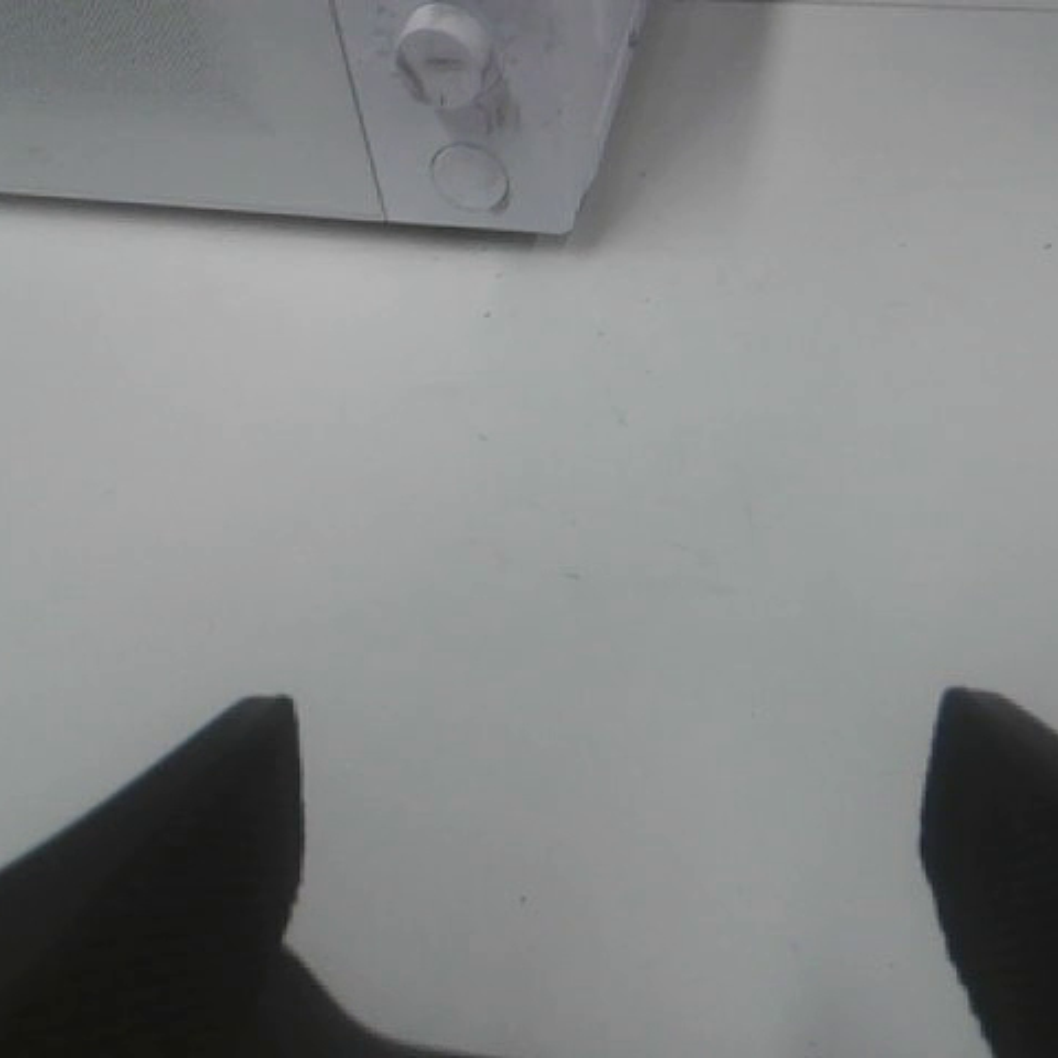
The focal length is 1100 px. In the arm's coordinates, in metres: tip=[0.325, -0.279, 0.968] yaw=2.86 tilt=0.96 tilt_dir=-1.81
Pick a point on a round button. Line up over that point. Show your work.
Round button: at (468, 175)
Going straight down, the gripper lands at: (638, 1052)
Offset right in the picture ≈ -0.070 m
Offset up in the picture ≈ 0.351 m
Picture right, in the arm's axes = (cos(yaw), sin(yaw)) = (cos(2.86), sin(2.86)) = (-0.961, 0.278)
Picture up, in the arm's axes = (-sin(yaw), cos(yaw)) = (-0.278, -0.961)
Move = offset right * picture right + offset up * picture up = -0.070 * (-0.961, 0.278) + 0.351 * (-0.278, -0.961) = (-0.030, -0.357) m
New position = tip + move = (0.325, -0.279) + (-0.030, -0.357) = (0.295, -0.636) m
Distance to move = sqrt((-0.030)^2 + (-0.357)^2) = 0.358 m
Already lined up (within 0.02 m)? 0.358 >= 0.02, so no
